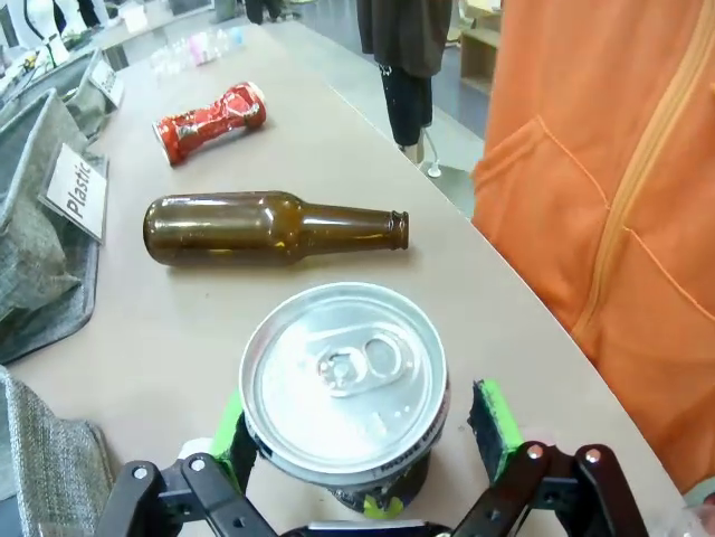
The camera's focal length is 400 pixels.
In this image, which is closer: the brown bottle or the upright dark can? The upright dark can.
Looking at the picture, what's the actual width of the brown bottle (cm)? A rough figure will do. 5 cm.
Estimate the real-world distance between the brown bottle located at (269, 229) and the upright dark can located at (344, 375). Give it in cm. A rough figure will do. 18 cm.
